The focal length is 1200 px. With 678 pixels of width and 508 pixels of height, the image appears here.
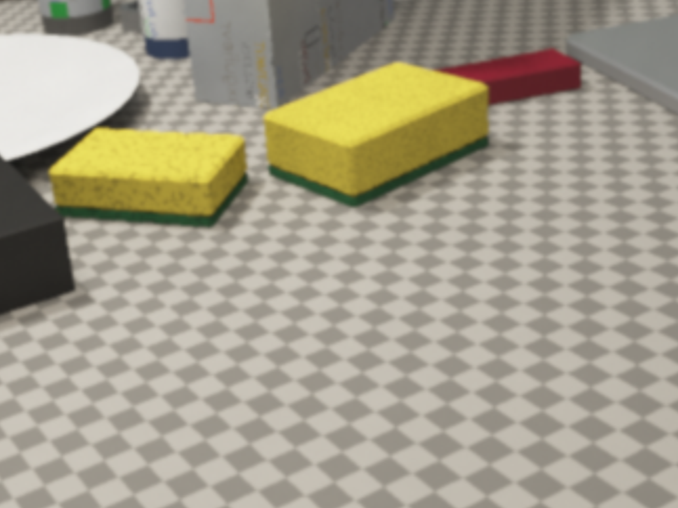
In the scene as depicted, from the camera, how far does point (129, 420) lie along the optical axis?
44.0 cm

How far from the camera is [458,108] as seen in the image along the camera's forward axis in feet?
2.019

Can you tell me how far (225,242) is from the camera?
1.843 ft

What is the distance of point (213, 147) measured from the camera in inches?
23.44

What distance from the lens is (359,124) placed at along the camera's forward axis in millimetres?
589

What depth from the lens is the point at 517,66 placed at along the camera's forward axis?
0.702 meters

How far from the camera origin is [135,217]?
0.583 meters

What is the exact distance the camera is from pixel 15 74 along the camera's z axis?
784 millimetres
